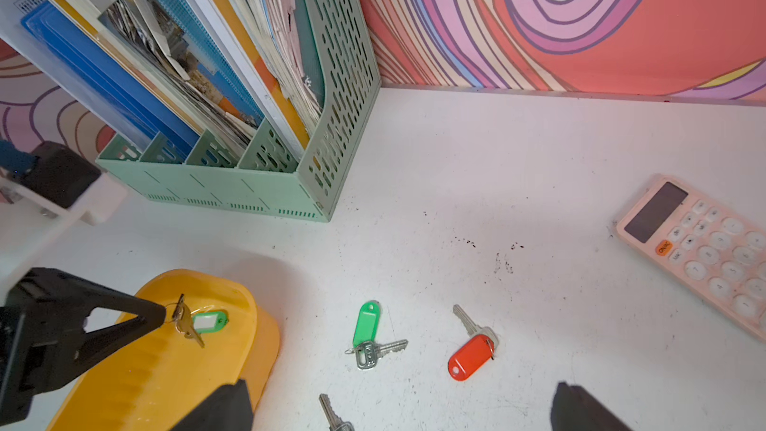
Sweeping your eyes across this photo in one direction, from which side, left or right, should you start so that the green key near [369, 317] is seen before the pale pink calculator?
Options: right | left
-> left
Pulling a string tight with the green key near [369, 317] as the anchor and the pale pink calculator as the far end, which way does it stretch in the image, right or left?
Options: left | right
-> right
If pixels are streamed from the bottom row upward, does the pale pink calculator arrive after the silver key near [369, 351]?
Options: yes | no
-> yes
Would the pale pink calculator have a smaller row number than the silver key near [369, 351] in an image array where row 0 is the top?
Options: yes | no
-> yes
